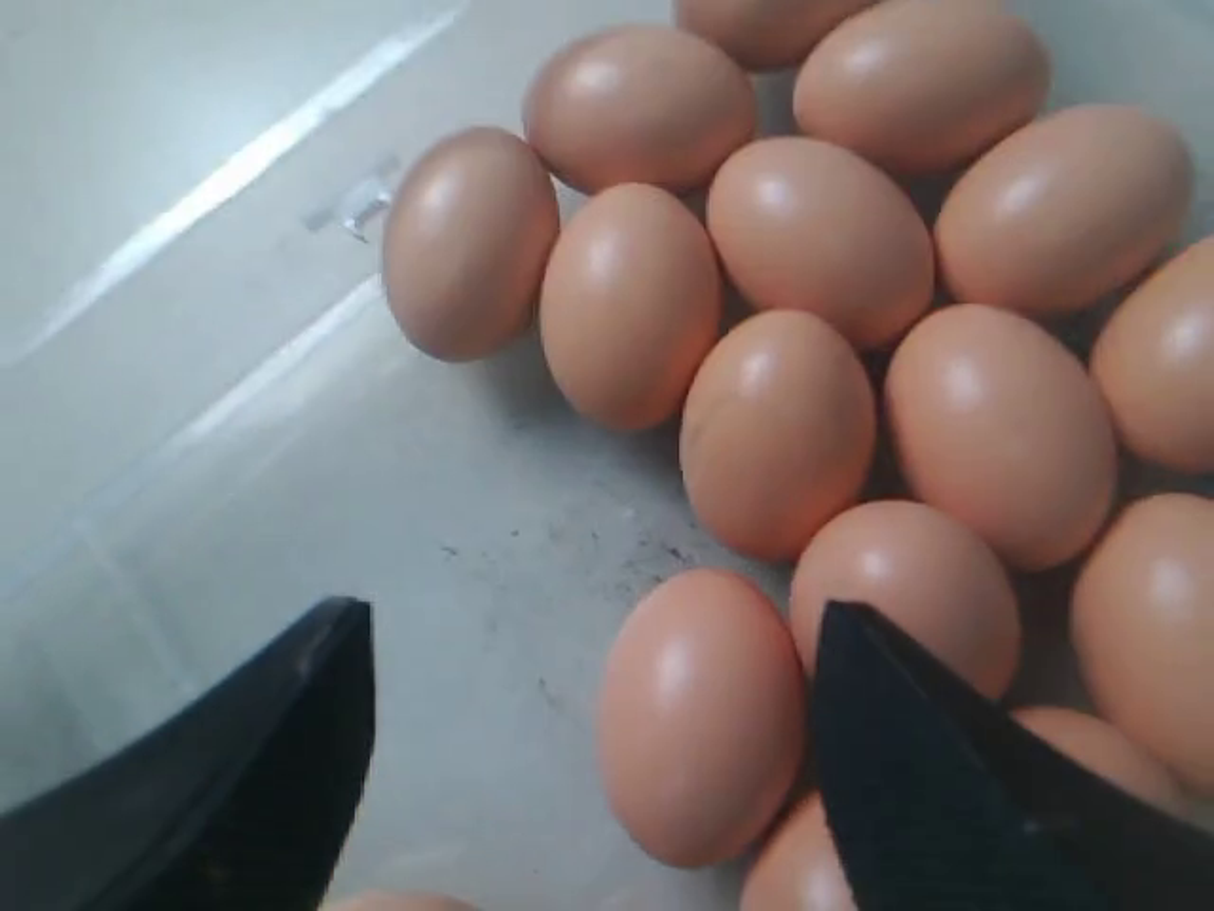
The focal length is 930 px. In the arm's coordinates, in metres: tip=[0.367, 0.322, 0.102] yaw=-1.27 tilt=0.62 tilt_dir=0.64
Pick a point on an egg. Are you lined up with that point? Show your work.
Egg: at (702, 697)
Spot straight below the gripper: (669, 655)
Offset right in the image ≈ 0.007 m
Offset up in the image ≈ -0.007 m
Image right, in the arm's axes = (cos(yaw), sin(yaw)) = (cos(-1.27), sin(-1.27)) = (0.296, -0.955)
Image up, in the arm's axes = (-sin(yaw), cos(yaw)) = (0.955, 0.296)
Move = offset right × image right + offset up × image up = 0.007 × (0.296, -0.955) + (-0.007) × (0.955, 0.296) = (-0.005, -0.009) m
Goal = tip + move = (0.367, 0.322) + (-0.005, -0.009) = (0.362, 0.313) m
Distance to move = √((-0.005)² + (-0.009)²) = 0.010 m
Lined up (within 0.02 m)? 0.010 < 0.02, so yes
